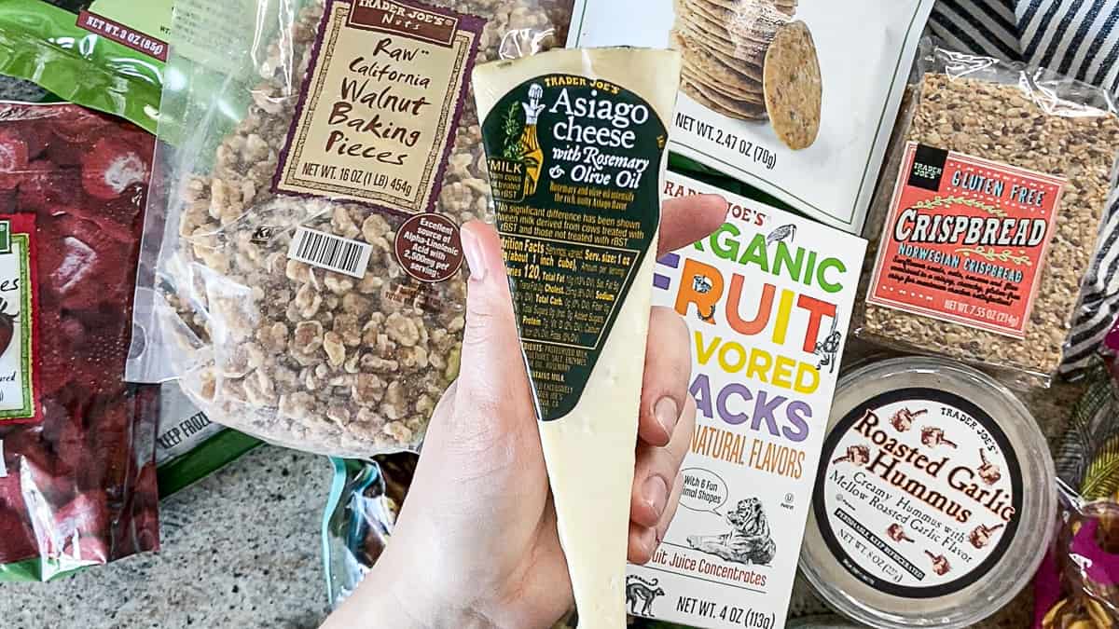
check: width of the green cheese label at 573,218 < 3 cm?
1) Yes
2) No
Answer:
2) No
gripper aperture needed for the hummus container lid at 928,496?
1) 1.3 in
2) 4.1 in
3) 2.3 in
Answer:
2) 4.1 in
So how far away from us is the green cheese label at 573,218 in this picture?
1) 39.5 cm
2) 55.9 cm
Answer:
1) 39.5 cm
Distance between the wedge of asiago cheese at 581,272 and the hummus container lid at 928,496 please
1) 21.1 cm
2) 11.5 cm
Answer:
1) 21.1 cm
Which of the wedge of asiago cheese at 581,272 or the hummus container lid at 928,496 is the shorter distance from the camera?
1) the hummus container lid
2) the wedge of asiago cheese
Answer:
2) the wedge of asiago cheese
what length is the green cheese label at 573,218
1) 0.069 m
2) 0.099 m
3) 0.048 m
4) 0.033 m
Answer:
2) 0.099 m
